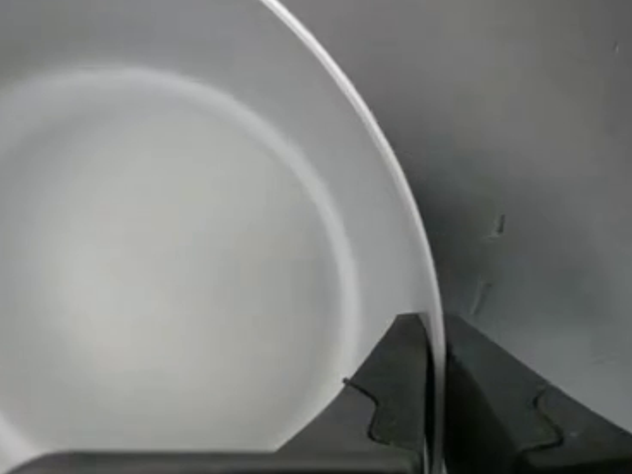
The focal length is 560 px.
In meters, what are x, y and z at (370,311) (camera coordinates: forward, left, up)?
(0.141, -0.014, -0.019)

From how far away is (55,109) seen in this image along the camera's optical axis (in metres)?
0.150

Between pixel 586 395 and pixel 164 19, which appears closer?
pixel 164 19

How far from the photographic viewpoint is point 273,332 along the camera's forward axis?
155 mm

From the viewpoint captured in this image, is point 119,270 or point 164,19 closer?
point 164,19

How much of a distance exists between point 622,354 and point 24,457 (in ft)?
0.565

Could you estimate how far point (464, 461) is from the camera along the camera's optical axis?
7.9cm

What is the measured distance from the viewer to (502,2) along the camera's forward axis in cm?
14.2

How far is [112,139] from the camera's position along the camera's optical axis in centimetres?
15.2

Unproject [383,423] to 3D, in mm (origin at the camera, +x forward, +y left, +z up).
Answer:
(63, -8, -21)

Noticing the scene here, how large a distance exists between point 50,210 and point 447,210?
108 millimetres

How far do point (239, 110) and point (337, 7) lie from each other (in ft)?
0.124

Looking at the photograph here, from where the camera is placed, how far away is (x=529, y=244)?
0.147m

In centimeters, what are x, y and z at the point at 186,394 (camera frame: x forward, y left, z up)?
(16.2, 3.6, -4.5)

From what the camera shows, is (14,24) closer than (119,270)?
Yes

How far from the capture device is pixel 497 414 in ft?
0.211

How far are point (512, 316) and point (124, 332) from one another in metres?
0.109

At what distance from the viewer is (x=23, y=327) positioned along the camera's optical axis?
165 millimetres

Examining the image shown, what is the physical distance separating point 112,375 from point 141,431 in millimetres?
18

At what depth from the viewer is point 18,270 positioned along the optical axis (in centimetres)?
16.3

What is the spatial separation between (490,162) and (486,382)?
3.40 inches
